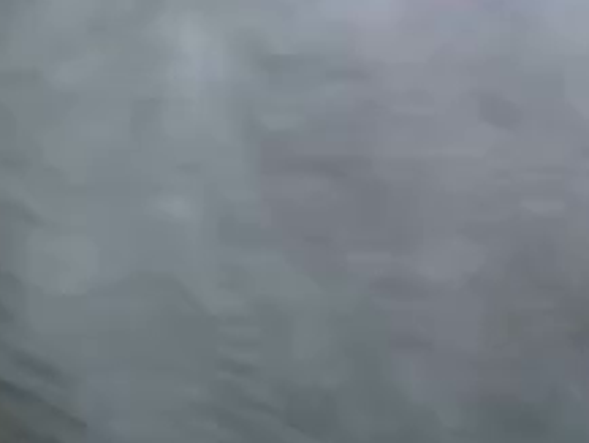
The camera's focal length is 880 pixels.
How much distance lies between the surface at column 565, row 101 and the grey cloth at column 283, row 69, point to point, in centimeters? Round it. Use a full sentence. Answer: The Euclidean distance from the surface at column 565, row 101 to the grey cloth at column 283, row 69 measures 2 cm.
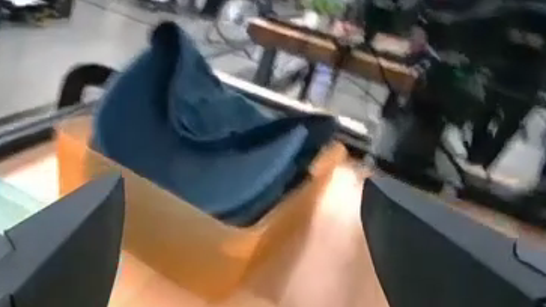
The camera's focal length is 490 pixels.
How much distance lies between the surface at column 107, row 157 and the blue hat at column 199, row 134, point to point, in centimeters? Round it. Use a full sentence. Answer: The Euclidean distance from the surface at column 107, row 157 to the blue hat at column 199, row 134 measures 12 cm.
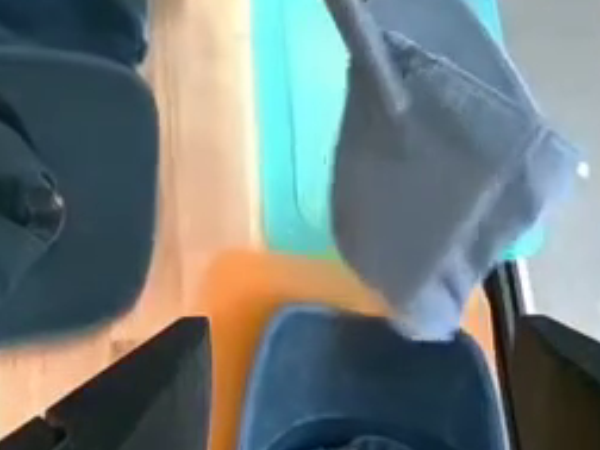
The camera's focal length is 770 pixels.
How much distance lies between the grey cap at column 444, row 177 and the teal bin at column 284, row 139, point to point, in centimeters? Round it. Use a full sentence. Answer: The Euclidean distance from the grey cap at column 444, row 177 to the teal bin at column 284, row 139 measures 24 cm.
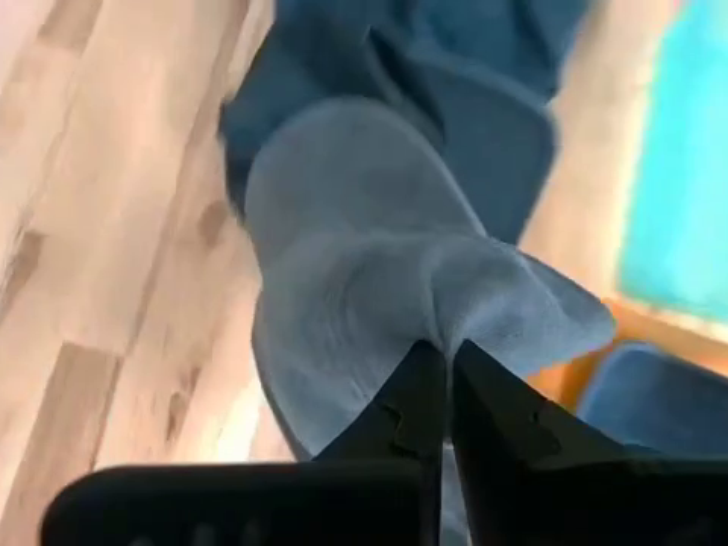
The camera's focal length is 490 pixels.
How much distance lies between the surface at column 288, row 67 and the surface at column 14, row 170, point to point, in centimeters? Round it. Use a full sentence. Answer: The Euclidean distance from the surface at column 288, row 67 to the surface at column 14, row 170 measures 20 cm.
